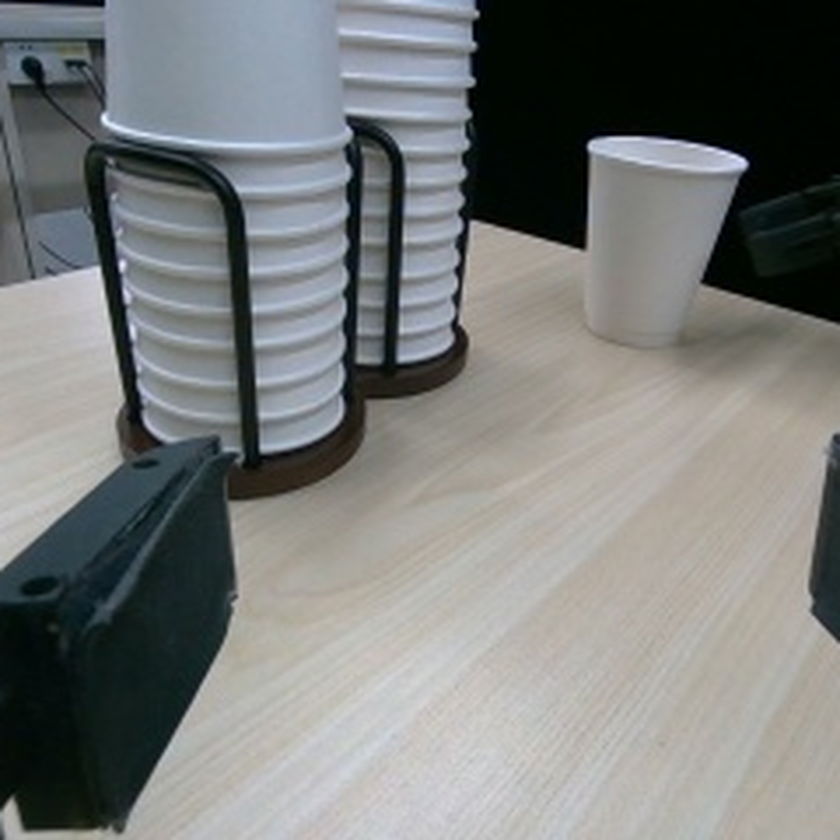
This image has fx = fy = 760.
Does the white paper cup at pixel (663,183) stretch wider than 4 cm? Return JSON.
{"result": true}
